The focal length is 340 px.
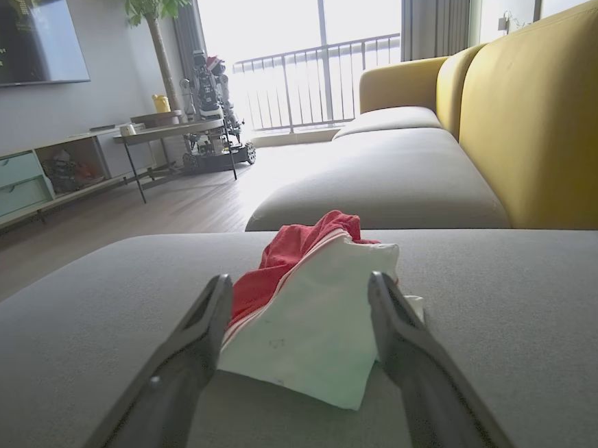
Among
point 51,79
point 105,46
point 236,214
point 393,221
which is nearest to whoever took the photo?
point 393,221

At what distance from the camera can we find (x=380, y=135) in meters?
1.513

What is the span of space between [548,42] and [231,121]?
113.00 inches

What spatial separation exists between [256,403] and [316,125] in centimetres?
415.2

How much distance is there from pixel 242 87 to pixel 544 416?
4.519 meters

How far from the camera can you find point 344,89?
394.5 centimetres

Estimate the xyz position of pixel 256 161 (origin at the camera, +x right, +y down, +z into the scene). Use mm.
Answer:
(-423, -610, 3405)

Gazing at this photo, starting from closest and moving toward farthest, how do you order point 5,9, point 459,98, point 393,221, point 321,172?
point 393,221, point 321,172, point 459,98, point 5,9

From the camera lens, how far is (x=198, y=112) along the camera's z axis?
3.085 metres

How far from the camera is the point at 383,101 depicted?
9.277ft

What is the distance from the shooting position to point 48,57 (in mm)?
2533

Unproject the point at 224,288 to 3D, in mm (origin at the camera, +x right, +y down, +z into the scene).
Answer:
(-22, 20, 100)

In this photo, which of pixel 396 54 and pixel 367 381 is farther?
pixel 396 54

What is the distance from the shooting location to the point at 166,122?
122.84 inches

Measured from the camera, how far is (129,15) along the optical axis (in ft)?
10.920

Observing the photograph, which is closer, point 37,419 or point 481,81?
point 37,419

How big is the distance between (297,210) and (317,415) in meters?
0.567

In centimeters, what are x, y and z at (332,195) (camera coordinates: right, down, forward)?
(7.6, -6.4, 79.1)

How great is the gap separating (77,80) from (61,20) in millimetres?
428

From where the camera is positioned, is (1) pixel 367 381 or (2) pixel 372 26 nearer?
(1) pixel 367 381

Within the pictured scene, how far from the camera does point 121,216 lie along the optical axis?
7.372 ft

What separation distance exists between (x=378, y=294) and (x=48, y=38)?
3366mm

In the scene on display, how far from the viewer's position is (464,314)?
0.990 ft
